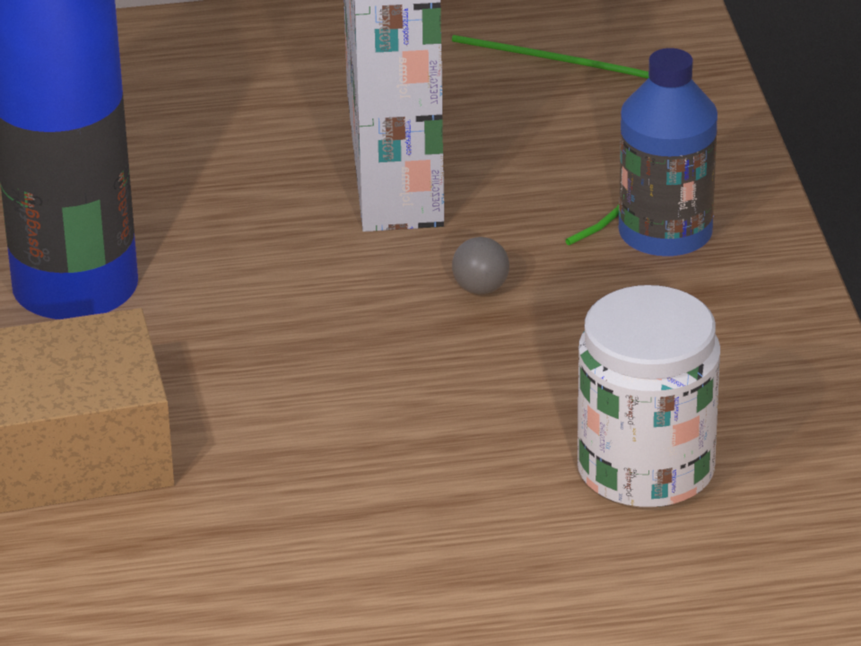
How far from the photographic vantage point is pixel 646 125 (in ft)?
7.639

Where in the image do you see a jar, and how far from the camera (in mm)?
(647, 397), 2103 mm

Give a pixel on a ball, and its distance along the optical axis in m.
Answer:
(480, 266), 2.323 m

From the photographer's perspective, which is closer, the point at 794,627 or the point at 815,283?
the point at 794,627

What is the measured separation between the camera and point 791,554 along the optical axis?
6.972ft

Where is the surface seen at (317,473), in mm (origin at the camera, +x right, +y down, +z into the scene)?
(-73, 97, 2197)

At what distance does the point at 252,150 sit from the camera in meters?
2.498

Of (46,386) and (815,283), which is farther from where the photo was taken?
(815,283)

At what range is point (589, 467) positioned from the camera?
7.097ft

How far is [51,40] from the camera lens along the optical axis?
2199 mm

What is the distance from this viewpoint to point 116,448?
2.159m

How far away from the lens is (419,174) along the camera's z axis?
2.386m

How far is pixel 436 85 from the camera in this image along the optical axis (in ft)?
7.687

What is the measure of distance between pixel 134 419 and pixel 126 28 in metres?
0.569

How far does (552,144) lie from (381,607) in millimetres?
523

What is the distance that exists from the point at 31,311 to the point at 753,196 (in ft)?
1.717

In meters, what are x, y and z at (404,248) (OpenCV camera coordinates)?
(-0.018, -0.052, 2.395)

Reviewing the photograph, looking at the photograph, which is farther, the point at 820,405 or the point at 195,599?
the point at 820,405

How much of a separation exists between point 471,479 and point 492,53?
512 mm
